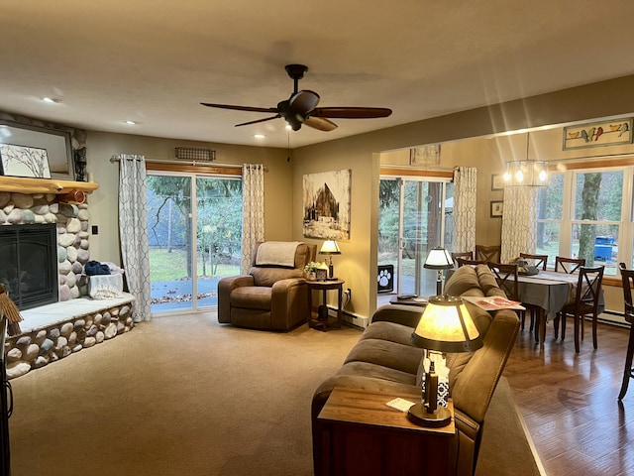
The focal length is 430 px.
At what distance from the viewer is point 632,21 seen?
221cm

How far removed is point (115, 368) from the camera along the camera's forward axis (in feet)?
13.8

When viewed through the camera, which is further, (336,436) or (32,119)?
(32,119)

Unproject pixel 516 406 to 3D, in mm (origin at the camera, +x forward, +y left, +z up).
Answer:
(3439, -1606, -1351)

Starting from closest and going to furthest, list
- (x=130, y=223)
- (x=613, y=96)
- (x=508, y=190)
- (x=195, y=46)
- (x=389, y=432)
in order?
(x=389, y=432)
(x=195, y=46)
(x=613, y=96)
(x=130, y=223)
(x=508, y=190)

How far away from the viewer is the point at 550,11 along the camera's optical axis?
2.09 meters

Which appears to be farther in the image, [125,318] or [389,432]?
[125,318]

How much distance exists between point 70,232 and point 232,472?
397 cm

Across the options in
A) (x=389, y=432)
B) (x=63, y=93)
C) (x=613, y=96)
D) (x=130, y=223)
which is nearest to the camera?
(x=389, y=432)

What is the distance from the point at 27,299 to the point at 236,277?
2.38 metres

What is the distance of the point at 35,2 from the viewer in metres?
2.07

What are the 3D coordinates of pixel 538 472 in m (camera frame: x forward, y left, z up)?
(2.57, -1.33, -1.41)

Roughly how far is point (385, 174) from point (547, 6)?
4.67 metres

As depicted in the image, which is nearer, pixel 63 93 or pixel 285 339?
pixel 63 93

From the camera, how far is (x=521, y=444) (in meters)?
2.88

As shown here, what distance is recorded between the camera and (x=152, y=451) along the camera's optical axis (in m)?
2.79

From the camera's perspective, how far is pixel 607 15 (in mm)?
2143

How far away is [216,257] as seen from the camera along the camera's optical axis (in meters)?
6.62

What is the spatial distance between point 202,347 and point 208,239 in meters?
2.11

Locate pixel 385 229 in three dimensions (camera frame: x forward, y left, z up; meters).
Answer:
(6.89, -1.11, 0.14)

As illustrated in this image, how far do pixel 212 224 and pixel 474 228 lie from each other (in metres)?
4.32

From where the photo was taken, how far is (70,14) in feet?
7.20

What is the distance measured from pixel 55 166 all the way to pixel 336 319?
13.2 ft
